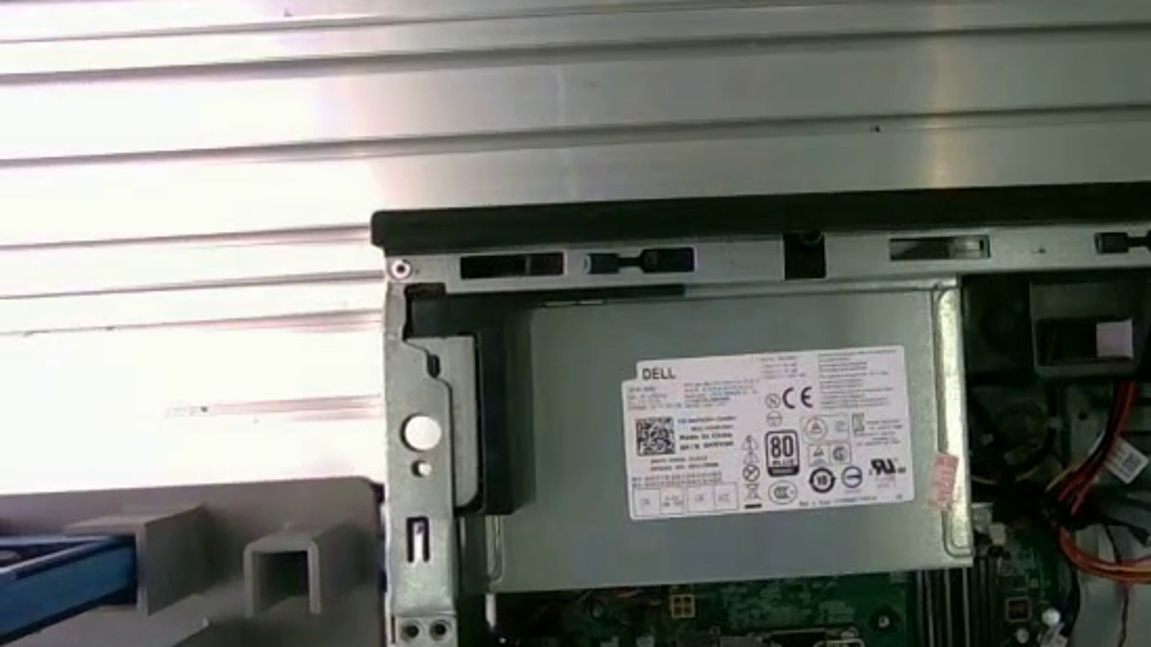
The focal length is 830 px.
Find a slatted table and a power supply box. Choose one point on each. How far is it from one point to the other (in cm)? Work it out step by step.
Slatted table: pixel (670, 40), depth ≈ 38.6 cm
Power supply box: pixel (733, 438), depth ≈ 22.3 cm
Offset in the image plane ≈ 16.8 cm
Depth offset = 38.6 - 22.3 = 16.3 cm
Straight-line distance = sqrt(offset in the image plane^2 + depth offset^2) = sqrt(16.8^2 + 16.3^2) = 23.4 cm
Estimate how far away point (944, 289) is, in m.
0.225
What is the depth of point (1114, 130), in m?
0.390
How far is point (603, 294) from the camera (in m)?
0.219
